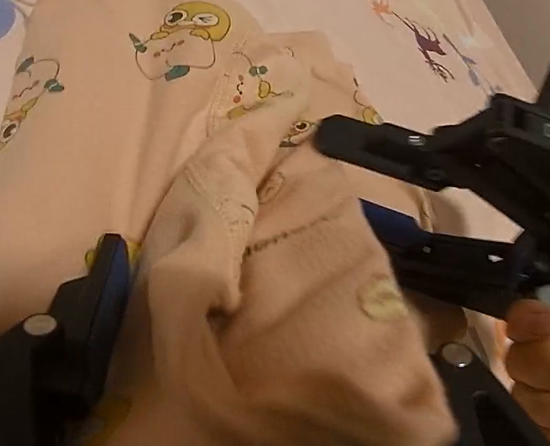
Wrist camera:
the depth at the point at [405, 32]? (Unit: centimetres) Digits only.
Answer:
43
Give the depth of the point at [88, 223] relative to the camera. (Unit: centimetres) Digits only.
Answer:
12
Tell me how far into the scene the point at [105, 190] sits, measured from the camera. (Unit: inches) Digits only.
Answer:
5
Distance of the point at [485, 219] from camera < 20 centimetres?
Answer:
No
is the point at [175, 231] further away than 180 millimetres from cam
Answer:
No
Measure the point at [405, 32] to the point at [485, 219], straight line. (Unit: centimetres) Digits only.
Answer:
25
